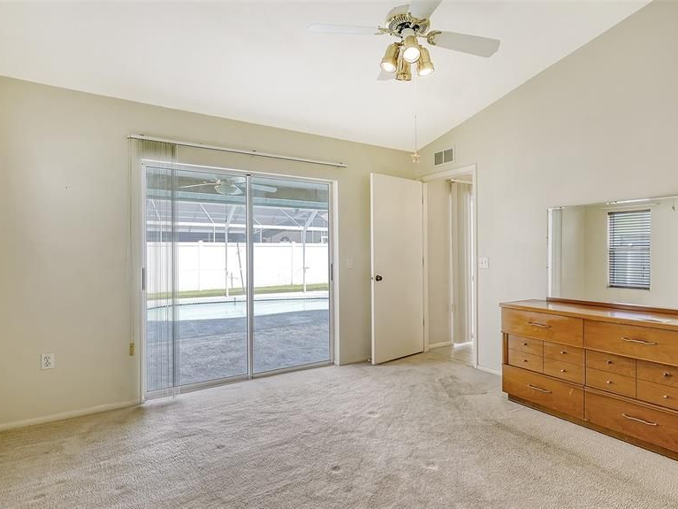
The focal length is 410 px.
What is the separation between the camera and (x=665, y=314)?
8.39 ft

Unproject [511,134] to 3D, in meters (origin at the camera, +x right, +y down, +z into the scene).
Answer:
(1.64, -1.14, 3.70)

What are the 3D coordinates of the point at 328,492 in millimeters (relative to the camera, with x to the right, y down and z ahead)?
(-46, 1217, 2088)

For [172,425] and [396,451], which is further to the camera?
[172,425]

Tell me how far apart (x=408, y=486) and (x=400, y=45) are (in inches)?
93.2

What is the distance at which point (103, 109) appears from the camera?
3337 mm

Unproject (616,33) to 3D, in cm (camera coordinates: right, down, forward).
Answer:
(208, -166, 285)

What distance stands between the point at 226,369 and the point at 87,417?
110 cm

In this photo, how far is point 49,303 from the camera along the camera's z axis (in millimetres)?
3189

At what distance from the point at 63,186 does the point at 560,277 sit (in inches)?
156

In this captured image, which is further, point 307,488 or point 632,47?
point 632,47

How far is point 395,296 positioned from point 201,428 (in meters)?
2.37

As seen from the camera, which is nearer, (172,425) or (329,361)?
(172,425)

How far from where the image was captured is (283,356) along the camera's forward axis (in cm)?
426

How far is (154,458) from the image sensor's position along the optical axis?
8.38ft

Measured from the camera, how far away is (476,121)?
159 inches

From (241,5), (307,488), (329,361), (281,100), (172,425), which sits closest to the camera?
(307,488)

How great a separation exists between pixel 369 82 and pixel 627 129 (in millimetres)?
2037

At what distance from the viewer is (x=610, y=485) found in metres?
1.99

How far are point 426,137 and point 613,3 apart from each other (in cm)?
214

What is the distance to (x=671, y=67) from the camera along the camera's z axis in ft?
8.40

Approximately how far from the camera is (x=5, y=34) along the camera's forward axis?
2695 mm

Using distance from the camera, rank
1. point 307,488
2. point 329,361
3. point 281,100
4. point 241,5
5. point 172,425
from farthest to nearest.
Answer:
point 329,361 → point 281,100 → point 172,425 → point 241,5 → point 307,488
